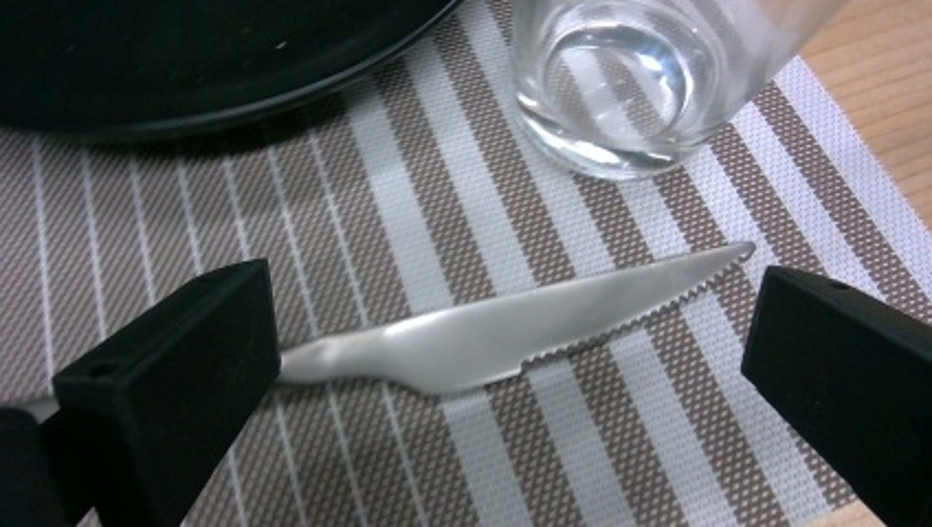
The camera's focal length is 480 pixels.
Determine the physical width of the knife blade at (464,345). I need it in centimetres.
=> 1.8
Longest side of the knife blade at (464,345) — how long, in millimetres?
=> 105
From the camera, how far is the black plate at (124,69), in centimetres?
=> 13.6
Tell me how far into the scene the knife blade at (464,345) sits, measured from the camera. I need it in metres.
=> 0.118
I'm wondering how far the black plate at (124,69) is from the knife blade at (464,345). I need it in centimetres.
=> 12.6
